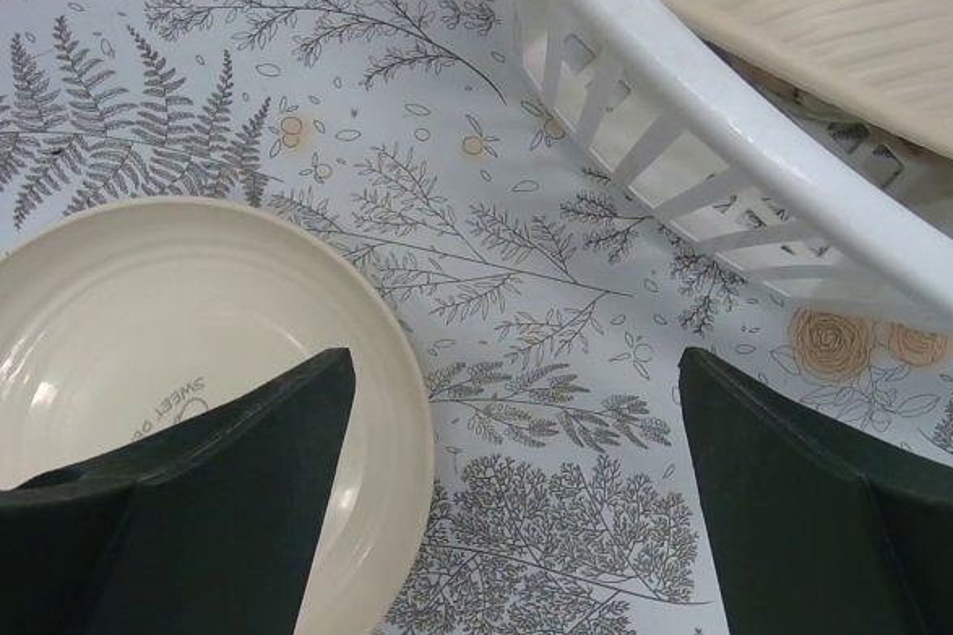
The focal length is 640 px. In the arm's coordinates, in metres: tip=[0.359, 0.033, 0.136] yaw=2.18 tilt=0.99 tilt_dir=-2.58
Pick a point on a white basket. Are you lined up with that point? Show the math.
White basket: at (874, 257)
Spot straight below the gripper: (500, 361)
Error right in the picture ≈ 0.065 m
Error up in the picture ≈ 0.020 m
Picture right, in the arm's axes = (cos(yaw), sin(yaw)) = (cos(2.18), sin(2.18)) = (-0.572, 0.820)
Picture up, in the arm's axes = (-sin(yaw), cos(yaw)) = (-0.820, -0.572)
Move = error right × picture right + error up × picture up = 0.065 × (-0.572, 0.820) + 0.020 × (-0.820, -0.572) = (-0.054, 0.042) m
Goal = tip + move = (0.359, 0.033) + (-0.054, 0.042) = (0.305, 0.075) m
Distance to move = √((-0.054)² + 0.042²) = 0.068 m
Lined up (within 0.02 m)? 0.068 ≥ 0.02, so no
